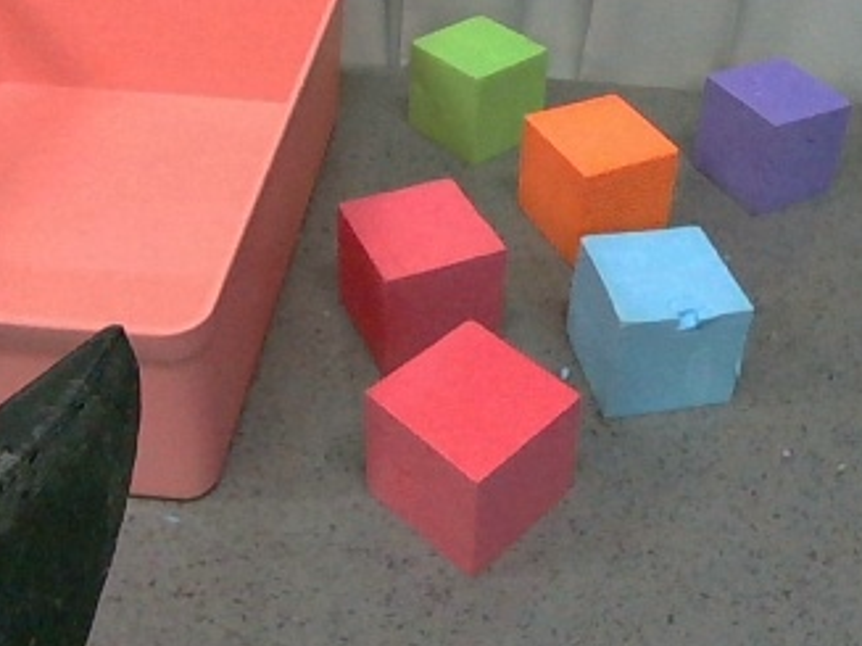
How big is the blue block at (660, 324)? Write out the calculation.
True size ≈ 8.1 cm
Edge pixels: (652, 230), (668, 411)
Apparent size = √((668 - 652)² + (411 - 230)²) = 182 px
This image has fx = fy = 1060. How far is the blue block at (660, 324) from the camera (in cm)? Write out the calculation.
Distance from the camera = focal length · true size / apparent size = 1060 · 8.1 / 182 = 47.2 cm
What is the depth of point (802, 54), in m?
0.708
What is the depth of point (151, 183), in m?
0.597
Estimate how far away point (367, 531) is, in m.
0.412
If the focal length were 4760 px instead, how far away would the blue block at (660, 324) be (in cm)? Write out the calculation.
Distance from the camera = focal length · true size / apparent size = 4760 · 8.1 / 182 = 211.8 cm
